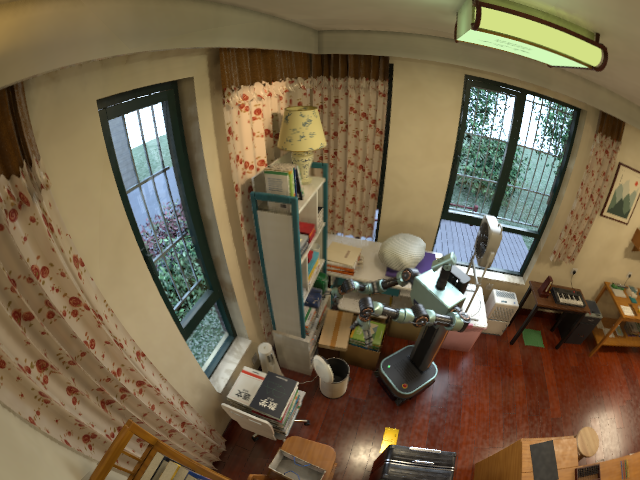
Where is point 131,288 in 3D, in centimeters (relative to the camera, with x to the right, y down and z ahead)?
(-76.7, 19.7, 95.8)

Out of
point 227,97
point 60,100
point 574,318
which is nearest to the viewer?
point 60,100

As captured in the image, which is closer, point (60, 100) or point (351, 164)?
point (60, 100)

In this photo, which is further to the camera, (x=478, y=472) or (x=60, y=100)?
(x=478, y=472)

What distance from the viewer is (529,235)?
2459 mm

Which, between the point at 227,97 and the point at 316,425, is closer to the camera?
the point at 227,97

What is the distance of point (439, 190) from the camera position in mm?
2462

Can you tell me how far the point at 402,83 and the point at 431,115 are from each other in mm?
367

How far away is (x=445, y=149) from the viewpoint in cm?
223.5

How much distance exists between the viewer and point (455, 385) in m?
2.24

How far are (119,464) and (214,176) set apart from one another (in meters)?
1.52

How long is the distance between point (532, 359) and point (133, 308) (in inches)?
141.39

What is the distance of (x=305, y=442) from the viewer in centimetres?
152.2

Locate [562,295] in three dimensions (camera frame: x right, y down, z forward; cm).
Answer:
(252.4, 57.8, 212.6)

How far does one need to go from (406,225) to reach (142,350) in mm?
2513

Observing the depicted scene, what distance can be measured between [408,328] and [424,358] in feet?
1.86

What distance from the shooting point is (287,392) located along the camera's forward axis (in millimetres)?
1479

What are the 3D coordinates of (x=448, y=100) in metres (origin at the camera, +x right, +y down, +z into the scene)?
(1.076, -1.168, 1.991)

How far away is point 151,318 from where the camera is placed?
1.08 m

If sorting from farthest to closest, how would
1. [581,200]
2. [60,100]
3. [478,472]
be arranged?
[581,200] → [478,472] → [60,100]

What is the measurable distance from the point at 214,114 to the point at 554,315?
4.20 metres

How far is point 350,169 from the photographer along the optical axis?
8.288 ft

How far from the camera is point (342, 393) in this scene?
2211mm
